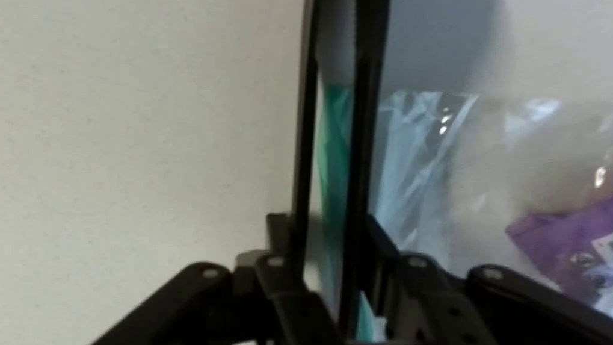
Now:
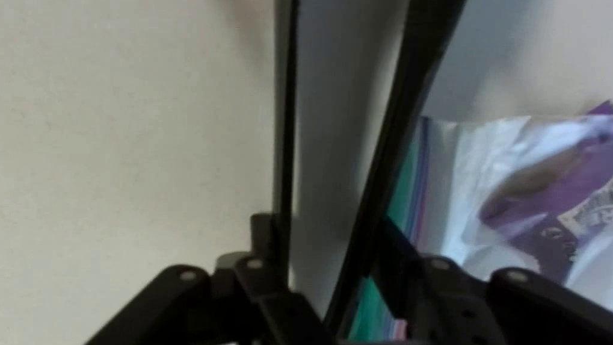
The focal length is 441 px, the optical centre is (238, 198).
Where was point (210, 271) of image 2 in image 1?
[231, 269]
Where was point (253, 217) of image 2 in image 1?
[269, 216]
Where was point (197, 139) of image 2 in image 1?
[219, 140]
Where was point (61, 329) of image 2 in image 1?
[86, 315]
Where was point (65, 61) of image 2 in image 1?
[103, 64]
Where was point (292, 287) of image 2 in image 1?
[309, 286]
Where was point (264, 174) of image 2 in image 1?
[283, 177]
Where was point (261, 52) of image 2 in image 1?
[282, 60]
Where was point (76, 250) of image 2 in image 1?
[103, 239]
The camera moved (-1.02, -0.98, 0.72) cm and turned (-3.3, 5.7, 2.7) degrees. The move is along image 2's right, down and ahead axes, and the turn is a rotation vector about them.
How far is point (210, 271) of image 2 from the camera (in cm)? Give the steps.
In image 1: (231, 269)
Lens distortion: small
With the camera's turn undone = (231, 269) rotated by (3.3, -5.7, -2.7) degrees = (190, 245)
Disparity in y = 245 - 271 = -26 px
Pixels from centre = 245 - 198 = 47 px
Depth = (focal length * move down - pixels from centre * move ahead) / disparity = (441 * (-0.98) - 47 * 0.72) / (-26) = (-432.18 - 33.84) / (-26) = -466.02 / (-26) = 17.9 cm
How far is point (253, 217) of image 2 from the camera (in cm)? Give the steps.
In image 1: (269, 216)
Lens distortion: small
With the camera's turn undone = (269, 216) rotated by (3.3, -5.7, -2.7) degrees = (225, 190)
Disparity in x = 225 - 253 = -28 px
Pixels from centre = 225 - 238 = -13 px
Depth = (focal length * move right - pixels from centre * move ahead) / disparity = (441 * (-1.02) - (-13) * 0.72) / (-28) = (-449.82 - (-9.36)) / (-28) = -440.46 / (-28) = 15.7 cm
